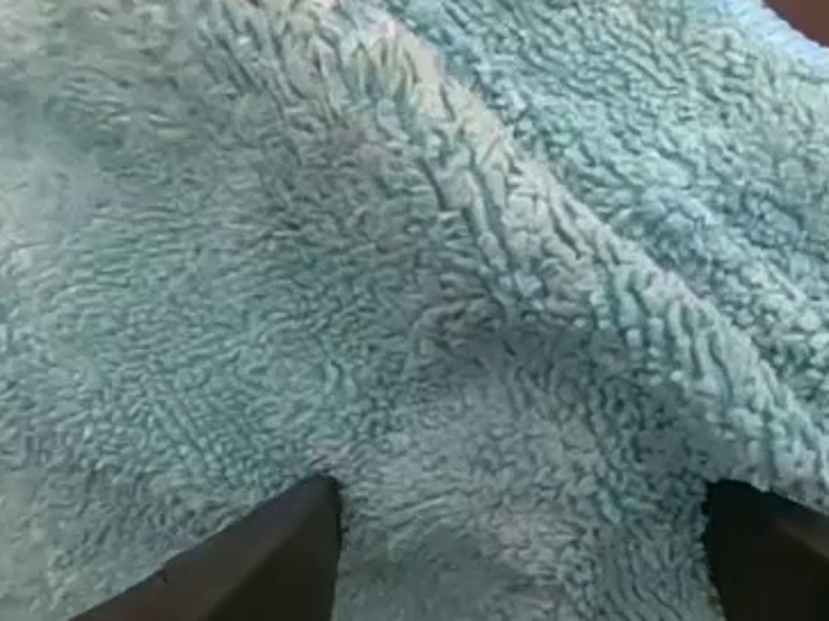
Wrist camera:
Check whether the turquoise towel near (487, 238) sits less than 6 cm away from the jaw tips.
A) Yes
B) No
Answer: A) Yes
